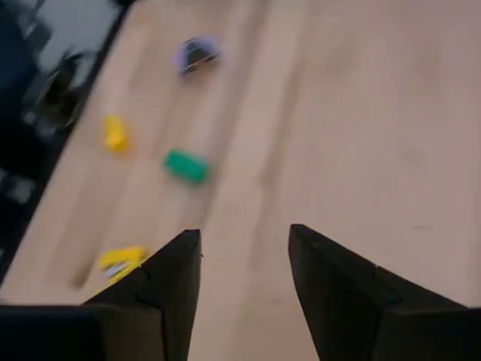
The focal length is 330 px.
Query: How wide is the green block, for grasping purposes? (in mm) Tell me briefly.
Result: roughly 25 mm
Query: distance the purple stapler remover seen at (197, 53) and the green block seen at (186, 164)
(in mm) Tell me briefly.
Result: I'd say 130 mm.
Query: Which is more close to camera, the purple stapler remover or the green block? Tell me briefly.
Result: Going with the green block.
